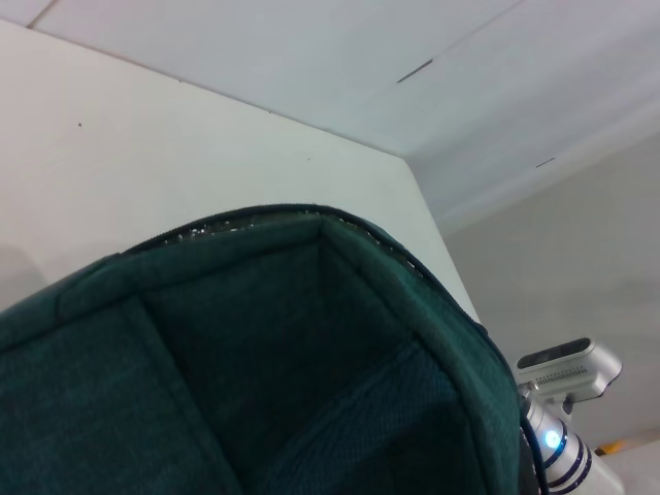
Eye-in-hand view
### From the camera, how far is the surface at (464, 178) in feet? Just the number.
3.9

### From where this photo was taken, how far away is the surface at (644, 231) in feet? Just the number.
4.8

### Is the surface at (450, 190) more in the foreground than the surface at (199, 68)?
No.

